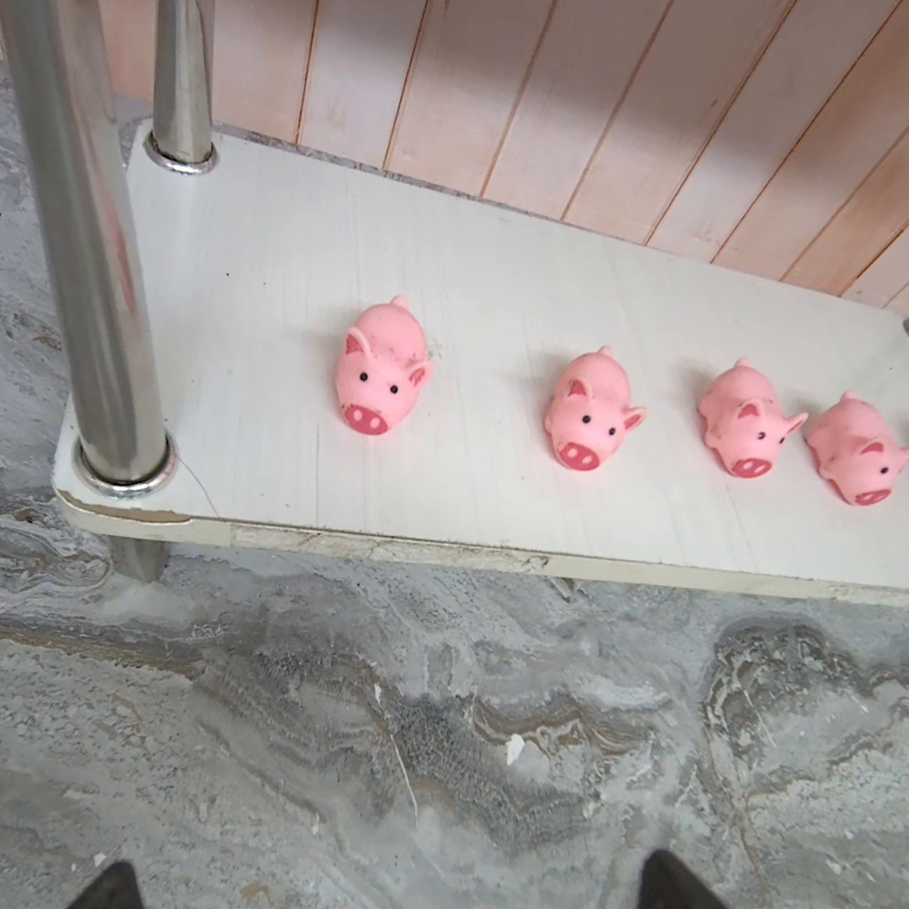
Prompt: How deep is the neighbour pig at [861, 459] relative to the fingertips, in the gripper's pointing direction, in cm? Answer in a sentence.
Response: In the gripper's forward direction, the gap from the tips to the neighbour pig at [861, 459] measures 19.8 cm.

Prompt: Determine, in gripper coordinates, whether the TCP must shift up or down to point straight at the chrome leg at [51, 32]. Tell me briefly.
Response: Go up.

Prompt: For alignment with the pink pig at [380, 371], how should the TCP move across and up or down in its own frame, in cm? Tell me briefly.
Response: It's 0.4 cm left and 3.9 cm up.

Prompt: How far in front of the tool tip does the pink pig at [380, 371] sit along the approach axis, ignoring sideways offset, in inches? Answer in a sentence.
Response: The along-axis distance from the fingertips to the pink pig at [380, 371] works out to 5.9 in.

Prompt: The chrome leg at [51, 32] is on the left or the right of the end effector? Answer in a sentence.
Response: The side of the gripper that the chrome leg at [51, 32] is on is the left.

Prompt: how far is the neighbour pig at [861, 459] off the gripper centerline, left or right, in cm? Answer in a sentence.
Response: The lateral shift required before the jaws line up with the neighbour pig at [861, 459] is 21.1 cm right.

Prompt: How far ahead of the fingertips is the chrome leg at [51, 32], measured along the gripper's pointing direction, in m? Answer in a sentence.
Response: In the pointing direction, the distance still to close between the jaws and the chrome leg at [51, 32] is 0.052 m.

